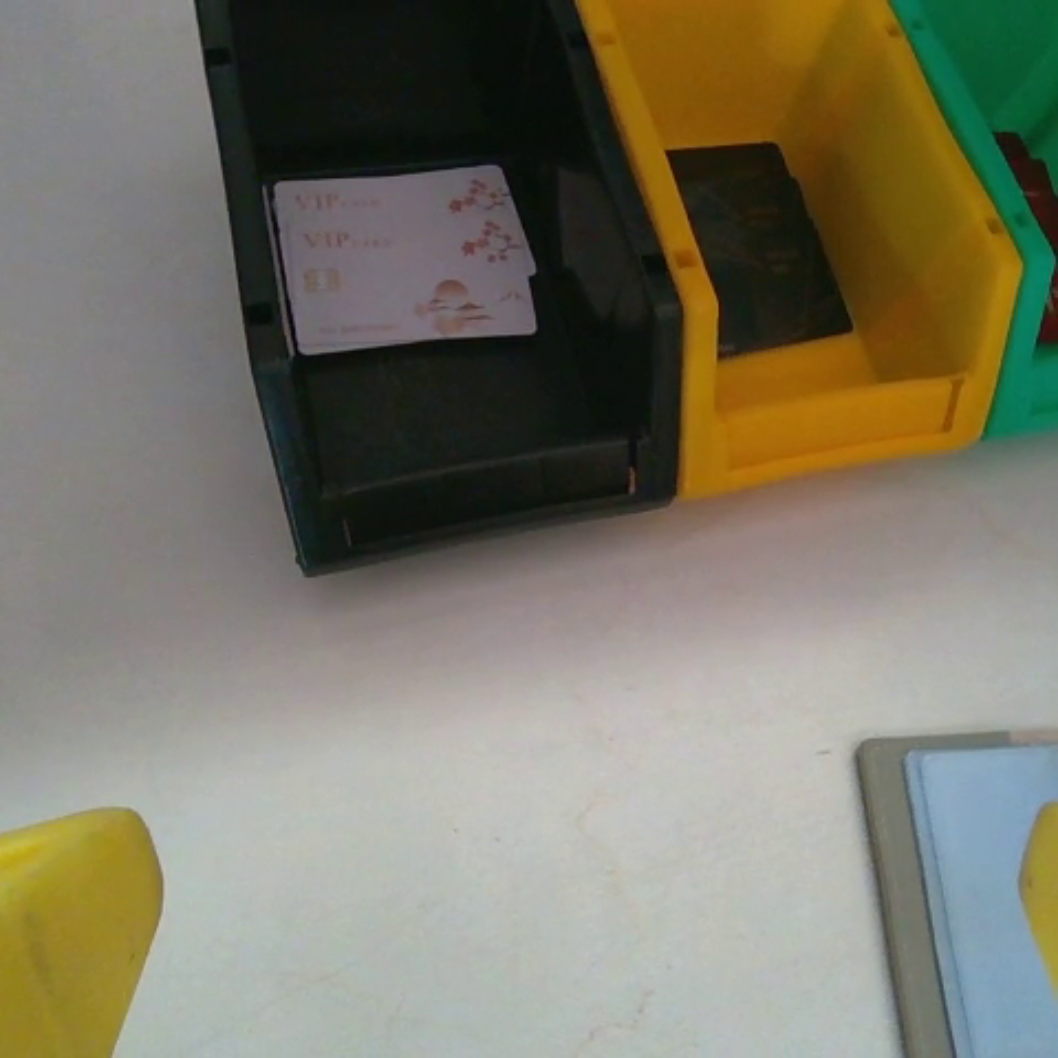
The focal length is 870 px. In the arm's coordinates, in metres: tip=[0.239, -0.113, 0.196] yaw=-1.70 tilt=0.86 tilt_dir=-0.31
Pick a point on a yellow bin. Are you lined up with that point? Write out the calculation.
Yellow bin: pixel (816, 78)
Where the gripper would land if lowered vertically: (465, 877)
Offset right in the image ~ 0.123 m
Offset up in the image ~ 0.291 m
Image right, in the arm's axes = (cos(yaw), sin(yaw)) = (cos(-1.70), sin(-1.70)) = (-0.129, -0.992)
Image up, in the arm's axes = (-sin(yaw), cos(yaw)) = (0.992, -0.129)
Move = offset right * image right + offset up * image up = 0.123 * (-0.129, -0.992) + 0.291 * (0.992, -0.129) = (0.273, -0.160) m
Goal = tip + move = (0.239, -0.113) + (0.273, -0.160) = (0.512, -0.273) m
Distance to move = sqrt(0.273**2 + (-0.160)**2) = 0.316 m
Lined up (within 0.02 m)? 0.316 >= 0.02, so no
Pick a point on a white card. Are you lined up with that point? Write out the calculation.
White card: pixel (419, 254)
Where the gripper would land if lowered vertically: (465, 877)
Offset right in the image ~ -0.027 m
Offset up in the image ~ 0.214 m
Image right, in the arm's axes = (cos(yaw), sin(yaw)) = (cos(-1.70), sin(-1.70)) = (-0.129, -0.992)
Image up, in the arm's axes = (-sin(yaw), cos(yaw)) = (0.992, -0.129)
Move = offset right * image right + offset up * image up = -0.027 * (-0.129, -0.992) + 0.214 * (0.992, -0.129) = (0.216, -0.001) m
Goal = tip + move = (0.239, -0.113) + (0.216, -0.001) = (0.455, -0.114) m
Distance to move = sqrt(0.216**2 + (-0.001)**2) = 0.216 m
Lined up (within 0.02 m)? 0.216 >= 0.02, so no
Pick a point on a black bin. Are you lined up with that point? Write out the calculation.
Black bin: pixel (408, 446)
Where the gripper would land if lowered vertically: (465, 877)
Offset right in the image ~ -0.025 m
Offset up in the image ~ 0.138 m
Image right, in the arm's axes = (cos(yaw), sin(yaw)) = (cos(-1.70), sin(-1.70)) = (-0.129, -0.992)
Image up, in the arm's axes = (-sin(yaw), cos(yaw)) = (0.992, -0.129)
Move = offset right * image right + offset up * image up = -0.025 * (-0.129, -0.992) + 0.138 * (0.992, -0.129) = (0.140, 0.007) m
Goal = tip + move = (0.239, -0.113) + (0.140, 0.007) = (0.379, -0.106) m
Distance to move = sqrt(0.140**2 + 0.007**2) = 0.140 m
Lined up (within 0.02 m)? 0.140 >= 0.02, so no
